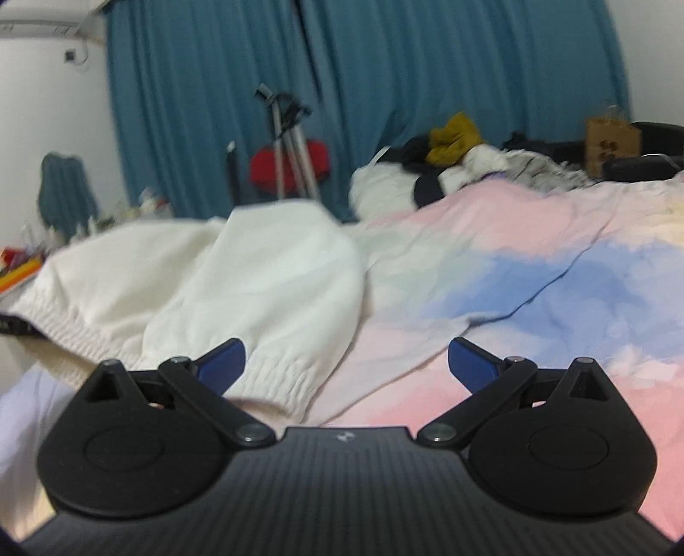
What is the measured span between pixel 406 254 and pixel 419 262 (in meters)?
0.029

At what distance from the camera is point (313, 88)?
1.441 metres

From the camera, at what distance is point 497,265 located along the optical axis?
37.4cm

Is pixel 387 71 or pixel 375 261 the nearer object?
pixel 375 261

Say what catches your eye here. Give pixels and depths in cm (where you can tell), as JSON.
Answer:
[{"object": "bed cover", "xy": [535, 278], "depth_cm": 33.4}, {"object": "ribbed cuff", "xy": [278, 381]}, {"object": "brown paper bag", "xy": [611, 141]}]

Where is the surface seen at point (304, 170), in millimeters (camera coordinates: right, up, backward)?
(-196, 435, -1374)

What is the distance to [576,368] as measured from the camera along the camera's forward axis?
7.3 cm

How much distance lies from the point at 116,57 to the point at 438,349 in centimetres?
249.7

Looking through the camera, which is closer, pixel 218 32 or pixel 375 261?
pixel 375 261

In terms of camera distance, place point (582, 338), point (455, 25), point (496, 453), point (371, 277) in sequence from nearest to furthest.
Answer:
point (496, 453)
point (582, 338)
point (371, 277)
point (455, 25)

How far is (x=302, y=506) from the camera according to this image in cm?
4.0

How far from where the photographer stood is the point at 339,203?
5.331ft

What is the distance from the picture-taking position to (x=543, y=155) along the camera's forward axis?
118.9 centimetres

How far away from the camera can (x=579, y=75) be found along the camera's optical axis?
115.3 centimetres

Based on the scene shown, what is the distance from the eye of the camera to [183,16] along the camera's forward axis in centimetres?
126.4

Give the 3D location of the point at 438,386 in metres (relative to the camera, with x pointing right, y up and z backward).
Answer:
(0.071, -0.093, -0.232)

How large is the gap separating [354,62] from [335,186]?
2.160 feet

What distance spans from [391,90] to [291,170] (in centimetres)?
63.1
